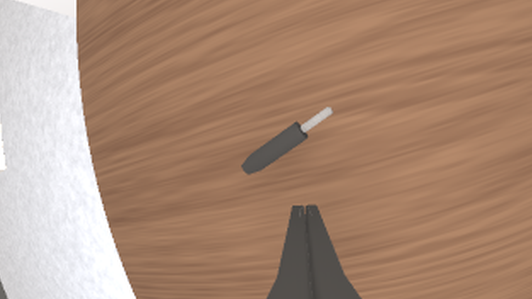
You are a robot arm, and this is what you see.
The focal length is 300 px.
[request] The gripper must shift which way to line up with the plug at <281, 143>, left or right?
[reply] Left.
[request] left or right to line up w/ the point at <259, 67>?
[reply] Left.
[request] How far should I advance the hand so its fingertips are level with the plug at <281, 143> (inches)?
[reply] 0.6 in.
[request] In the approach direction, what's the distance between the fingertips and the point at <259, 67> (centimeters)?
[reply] 4.6 cm.
